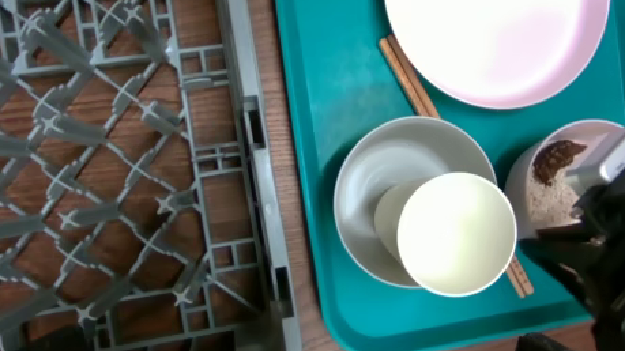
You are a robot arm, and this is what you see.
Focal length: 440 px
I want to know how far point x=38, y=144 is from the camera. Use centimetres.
~31.2 cm.
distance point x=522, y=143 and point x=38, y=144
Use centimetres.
~37.5 cm.
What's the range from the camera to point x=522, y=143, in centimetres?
~37.1 cm.
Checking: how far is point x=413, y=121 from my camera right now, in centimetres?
~31.4 cm.
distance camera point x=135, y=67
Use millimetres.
~321 mm.
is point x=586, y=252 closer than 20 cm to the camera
No.
